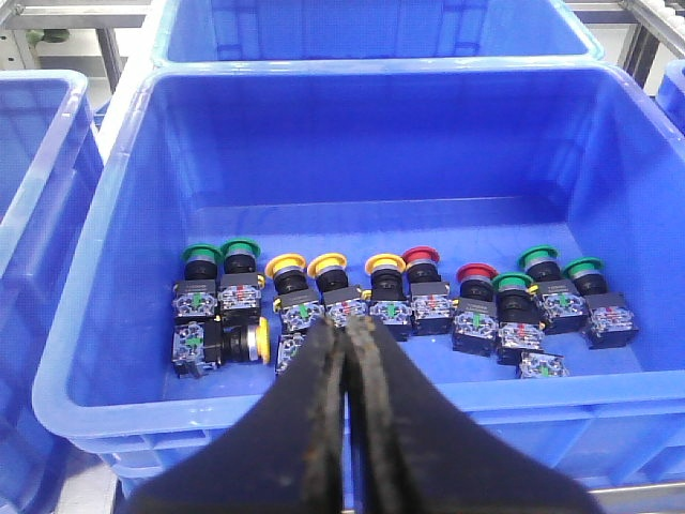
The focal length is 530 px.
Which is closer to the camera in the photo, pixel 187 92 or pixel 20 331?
pixel 20 331

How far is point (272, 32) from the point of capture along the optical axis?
2.389 feet

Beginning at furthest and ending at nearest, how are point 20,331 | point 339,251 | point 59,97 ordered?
point 339,251 > point 59,97 > point 20,331

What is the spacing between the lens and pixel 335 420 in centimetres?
8.1

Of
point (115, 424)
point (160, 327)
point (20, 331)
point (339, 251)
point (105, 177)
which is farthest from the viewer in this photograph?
point (339, 251)

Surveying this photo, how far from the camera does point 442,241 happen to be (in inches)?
21.32

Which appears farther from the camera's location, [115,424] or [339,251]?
[339,251]

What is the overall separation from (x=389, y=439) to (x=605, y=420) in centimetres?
27.3

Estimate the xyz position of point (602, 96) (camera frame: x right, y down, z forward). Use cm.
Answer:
(23.6, -12.6, 48.5)

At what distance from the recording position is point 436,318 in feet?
1.465

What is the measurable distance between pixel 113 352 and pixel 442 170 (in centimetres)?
36.0

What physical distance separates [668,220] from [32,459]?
0.479m

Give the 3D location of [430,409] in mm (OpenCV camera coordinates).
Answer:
(12, 25, 75)

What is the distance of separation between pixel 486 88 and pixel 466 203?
0.138m

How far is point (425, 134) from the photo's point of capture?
0.513 meters

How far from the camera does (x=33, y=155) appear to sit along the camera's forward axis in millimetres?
485

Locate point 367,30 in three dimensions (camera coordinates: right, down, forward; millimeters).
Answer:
(34, -287, 745)

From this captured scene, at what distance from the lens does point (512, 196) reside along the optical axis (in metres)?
0.588

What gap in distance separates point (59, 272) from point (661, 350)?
45.2 cm

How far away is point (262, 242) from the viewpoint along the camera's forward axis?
52.9 centimetres

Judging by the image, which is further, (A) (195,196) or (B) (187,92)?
(A) (195,196)

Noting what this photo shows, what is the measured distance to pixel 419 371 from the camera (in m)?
0.088

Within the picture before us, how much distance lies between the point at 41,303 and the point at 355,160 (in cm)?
30.4
